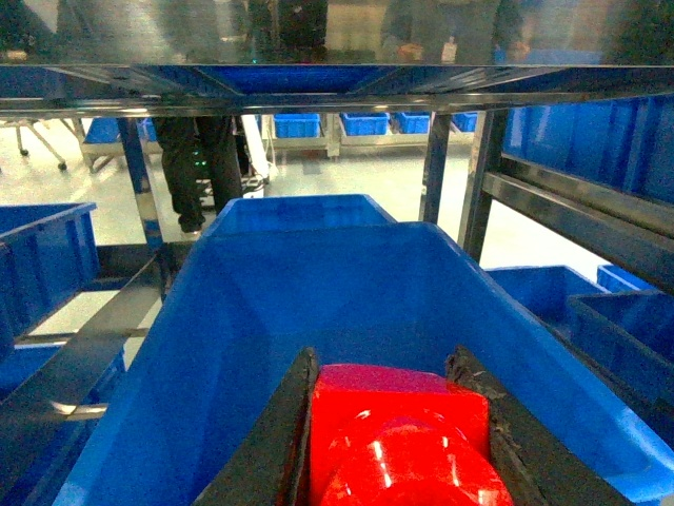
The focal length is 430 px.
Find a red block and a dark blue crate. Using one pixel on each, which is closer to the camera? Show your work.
Red block: at (401, 436), depth ~ 6.6 cm
Dark blue crate: at (47, 250), depth ~ 76.7 cm
Comparison: 6.6 < 76.7
Closer: red block
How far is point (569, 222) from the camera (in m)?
0.702
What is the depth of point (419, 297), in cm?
62.8
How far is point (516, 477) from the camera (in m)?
0.068
